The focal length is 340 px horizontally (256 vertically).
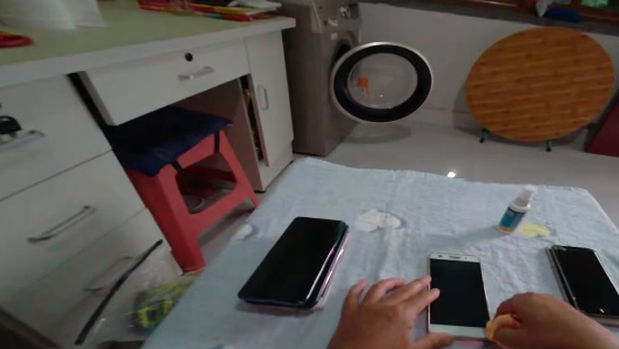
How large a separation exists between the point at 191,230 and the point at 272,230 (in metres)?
0.615

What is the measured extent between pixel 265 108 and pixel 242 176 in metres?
0.310

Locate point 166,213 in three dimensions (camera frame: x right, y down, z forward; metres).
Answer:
(-0.330, 0.130, 1.003)

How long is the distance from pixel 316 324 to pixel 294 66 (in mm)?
1345

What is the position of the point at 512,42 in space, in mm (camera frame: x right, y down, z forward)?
(1011, -912, 1561)

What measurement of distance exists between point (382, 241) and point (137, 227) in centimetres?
61.9

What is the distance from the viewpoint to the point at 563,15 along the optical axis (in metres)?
1.483

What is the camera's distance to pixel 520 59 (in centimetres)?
158.6

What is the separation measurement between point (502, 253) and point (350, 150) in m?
1.492

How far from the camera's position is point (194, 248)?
109.9 centimetres

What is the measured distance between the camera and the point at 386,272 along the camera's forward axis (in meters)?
0.435

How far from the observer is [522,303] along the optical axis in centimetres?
28.8

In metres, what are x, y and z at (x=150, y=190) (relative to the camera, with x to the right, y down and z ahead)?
(-0.342, 0.051, 0.950)

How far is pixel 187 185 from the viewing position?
158.4 cm

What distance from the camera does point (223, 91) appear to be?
1.081m

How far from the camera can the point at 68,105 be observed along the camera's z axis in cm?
69.0

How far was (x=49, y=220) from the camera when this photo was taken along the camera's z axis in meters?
0.719

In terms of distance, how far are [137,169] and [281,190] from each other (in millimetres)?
401
